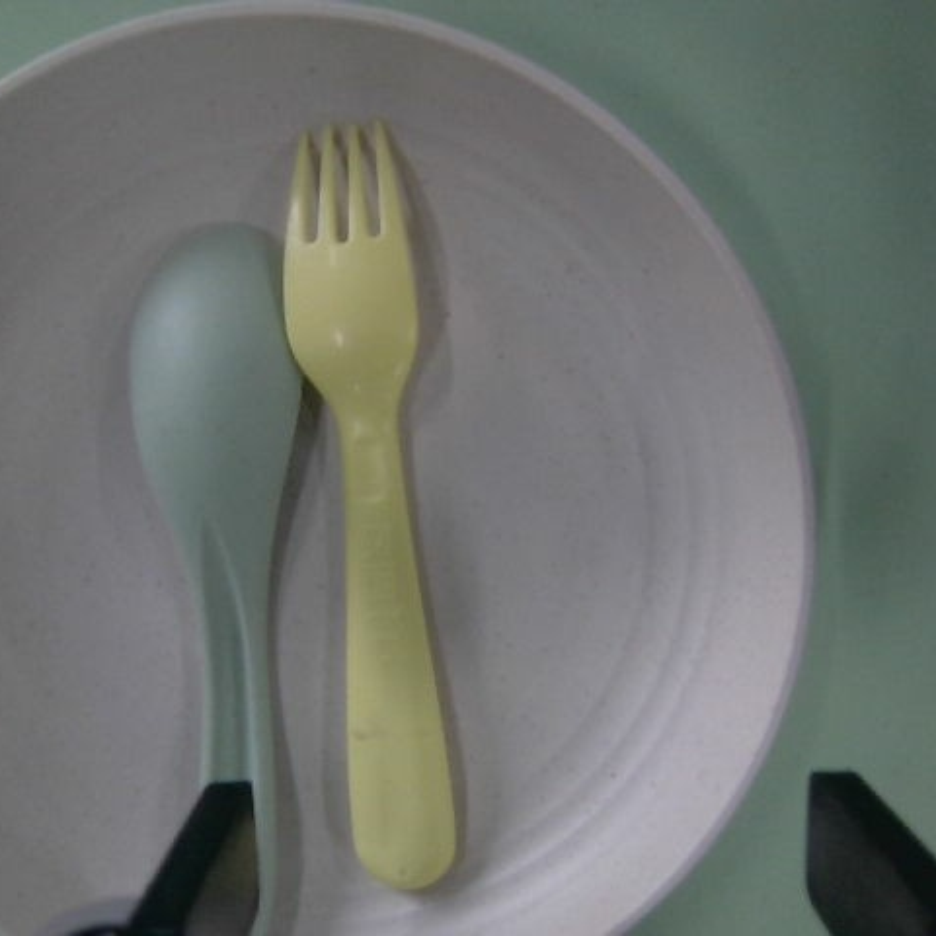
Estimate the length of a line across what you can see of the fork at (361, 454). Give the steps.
Real size ≈ 15.7 cm
Endpoints: (338, 134), (393, 887)
Size in the image = sqrt((393 - 338)^2 + (887 - 134)^2) = 755 px
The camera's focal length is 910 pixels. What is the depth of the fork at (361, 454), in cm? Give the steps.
Distance = focal length * real size / size in the image = 910 * 15.7 / 755 = 18.9 cm
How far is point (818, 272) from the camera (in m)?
0.185
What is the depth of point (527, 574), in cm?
19.2
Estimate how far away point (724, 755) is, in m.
0.173
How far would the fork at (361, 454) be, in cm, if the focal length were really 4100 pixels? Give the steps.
Distance = focal length * real size / size in the image = 4100 * 15.7 / 755 = 85.3 cm
